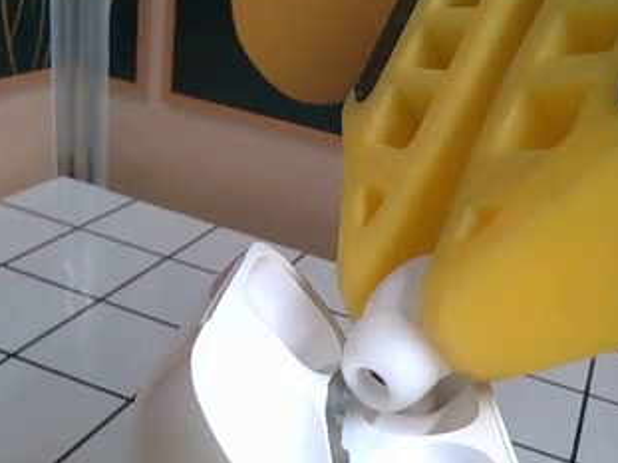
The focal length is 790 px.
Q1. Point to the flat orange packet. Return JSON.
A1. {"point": null}

Q2. The white earbud — depth (millimetres)? Return JSON.
A2. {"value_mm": 96}

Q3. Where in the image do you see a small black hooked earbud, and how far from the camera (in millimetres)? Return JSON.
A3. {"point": null, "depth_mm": null}

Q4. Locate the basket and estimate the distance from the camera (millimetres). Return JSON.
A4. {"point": null, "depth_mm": null}

